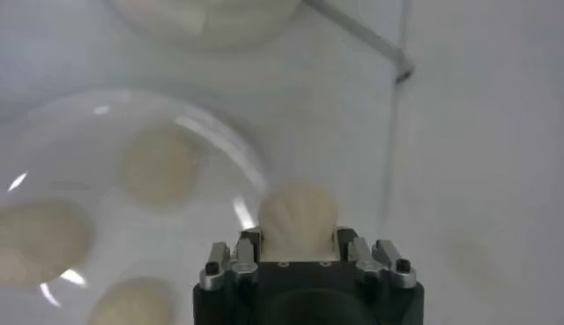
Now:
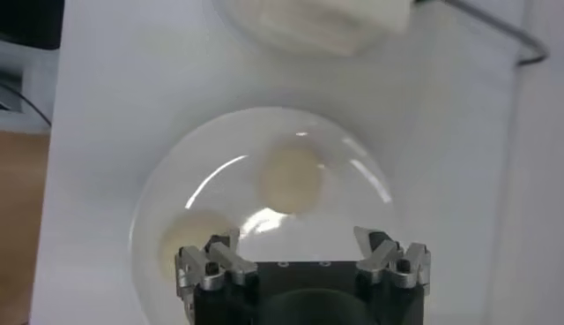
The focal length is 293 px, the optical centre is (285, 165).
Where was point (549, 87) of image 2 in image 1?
[418, 103]
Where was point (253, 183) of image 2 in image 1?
[111, 170]
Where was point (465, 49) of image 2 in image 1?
[345, 59]
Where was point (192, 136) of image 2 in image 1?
[33, 110]
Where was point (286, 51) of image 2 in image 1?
[161, 36]
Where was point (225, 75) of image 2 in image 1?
[85, 51]
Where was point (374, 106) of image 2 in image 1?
[254, 102]
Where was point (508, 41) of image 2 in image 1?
[384, 58]
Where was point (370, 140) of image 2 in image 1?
[249, 135]
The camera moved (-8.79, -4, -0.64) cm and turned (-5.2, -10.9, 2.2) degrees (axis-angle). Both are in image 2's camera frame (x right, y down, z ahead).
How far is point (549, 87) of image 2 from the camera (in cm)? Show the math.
In image 1: (418, 103)
Lens distortion: small
Corrected for the turn = (418, 103) rotated by (5.2, 10.9, -2.2) degrees = (494, 58)
Shift in x = 494 - 549 = -55 px
Pixels from centre = 494 - 285 = 209 px
Depth = (focal length × move right - pixels from centre × move ahead) / shift = (293 × (-8.79) - 209 × (-0.64)) / (-55) = (-2575.47 - (-133.76)) / (-55) = -2441.71 / (-55) = 44.4 cm
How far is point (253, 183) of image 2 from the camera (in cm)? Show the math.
In image 1: (111, 170)
Lens distortion: small
Corrected for the turn = (111, 170) rotated by (5.2, 10.9, -2.2) degrees = (179, 149)
Shift in x = 179 - 253 = -74 px
Pixels from centre = 179 - 285 = -106 px
Depth = (focal length × move right - pixels from centre × move ahead) / shift = (293 × (-8.79) - (-106) × (-0.64)) / (-74) = (-2575.47 - 67.84) / (-74) = -2643.31 / (-74) = 35.7 cm
